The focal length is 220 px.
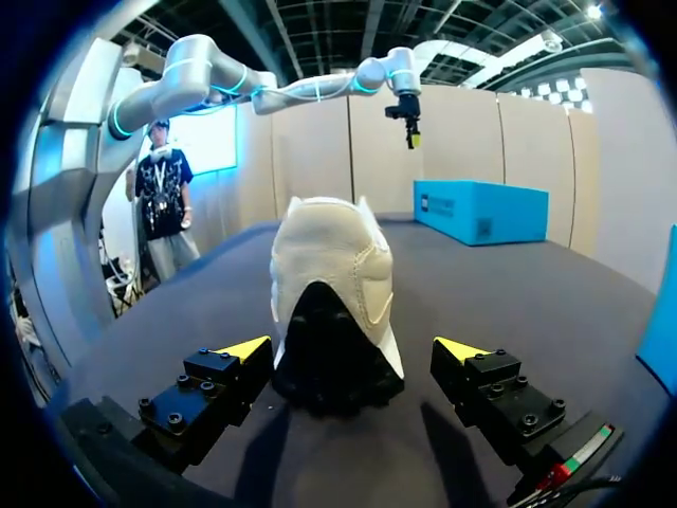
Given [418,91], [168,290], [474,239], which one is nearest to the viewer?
[168,290]

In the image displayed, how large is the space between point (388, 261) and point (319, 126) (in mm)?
1829

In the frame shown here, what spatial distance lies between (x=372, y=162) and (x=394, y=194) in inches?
12.41

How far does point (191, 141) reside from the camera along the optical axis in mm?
1465

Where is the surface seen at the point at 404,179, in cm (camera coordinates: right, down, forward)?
(42.9, -67.4, 173.9)

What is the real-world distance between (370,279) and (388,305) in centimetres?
2.6

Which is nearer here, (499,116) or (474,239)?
(474,239)

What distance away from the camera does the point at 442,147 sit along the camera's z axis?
5.417 ft

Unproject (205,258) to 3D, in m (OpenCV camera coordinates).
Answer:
(-0.354, -0.004, 0.451)

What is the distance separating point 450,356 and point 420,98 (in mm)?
2139

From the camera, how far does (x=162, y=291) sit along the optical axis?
0.930 feet

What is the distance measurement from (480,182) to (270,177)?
192.4 centimetres

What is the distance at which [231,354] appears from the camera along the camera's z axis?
0.276 feet

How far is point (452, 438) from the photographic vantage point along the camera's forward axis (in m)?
0.088

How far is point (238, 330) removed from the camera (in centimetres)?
20.0

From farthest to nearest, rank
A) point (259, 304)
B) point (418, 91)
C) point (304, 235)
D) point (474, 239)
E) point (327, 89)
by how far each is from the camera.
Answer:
point (327, 89)
point (418, 91)
point (474, 239)
point (259, 304)
point (304, 235)

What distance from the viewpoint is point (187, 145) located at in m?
1.460

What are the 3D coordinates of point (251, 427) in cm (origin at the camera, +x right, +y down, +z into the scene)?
(-6.4, 10.5, 10.0)

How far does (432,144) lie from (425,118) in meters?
0.255

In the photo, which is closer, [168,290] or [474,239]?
[168,290]

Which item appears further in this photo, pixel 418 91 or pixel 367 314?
pixel 418 91

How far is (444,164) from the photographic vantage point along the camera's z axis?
170.2 centimetres

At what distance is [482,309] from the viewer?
0.213m
